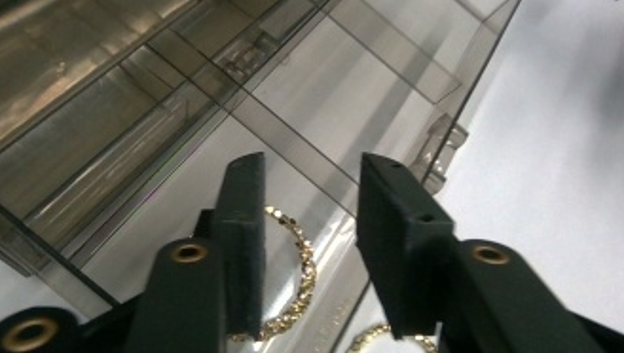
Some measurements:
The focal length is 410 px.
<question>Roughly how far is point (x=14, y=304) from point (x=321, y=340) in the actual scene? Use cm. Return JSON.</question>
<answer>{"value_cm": 11.0}</answer>
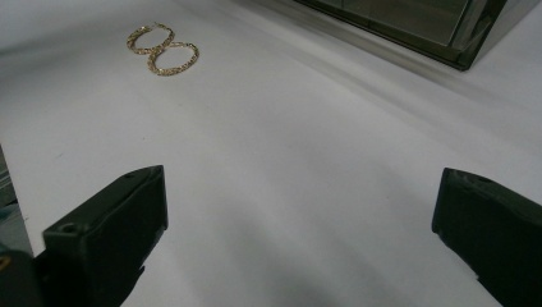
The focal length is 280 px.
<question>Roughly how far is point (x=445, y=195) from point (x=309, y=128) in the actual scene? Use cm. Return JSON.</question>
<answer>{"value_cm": 11.0}</answer>
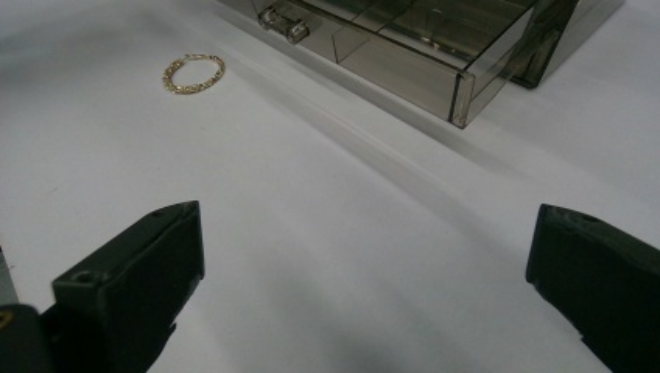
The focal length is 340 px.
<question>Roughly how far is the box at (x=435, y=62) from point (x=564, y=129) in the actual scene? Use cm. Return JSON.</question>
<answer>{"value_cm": 9.5}</answer>
